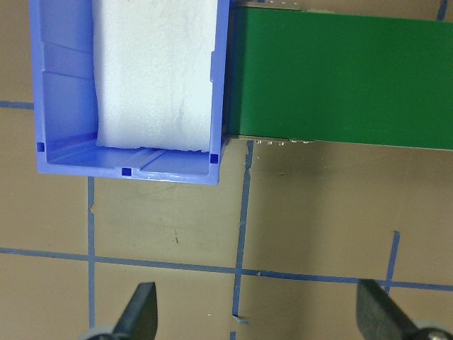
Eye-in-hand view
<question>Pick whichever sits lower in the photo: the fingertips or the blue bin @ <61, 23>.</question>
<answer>the fingertips</answer>
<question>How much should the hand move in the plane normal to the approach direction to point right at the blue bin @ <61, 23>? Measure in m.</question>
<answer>0.202 m to the left, 0.200 m up</answer>
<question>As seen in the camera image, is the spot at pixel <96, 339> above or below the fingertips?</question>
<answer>below</answer>
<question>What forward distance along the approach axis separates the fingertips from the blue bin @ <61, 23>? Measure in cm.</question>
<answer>23.1 cm</answer>
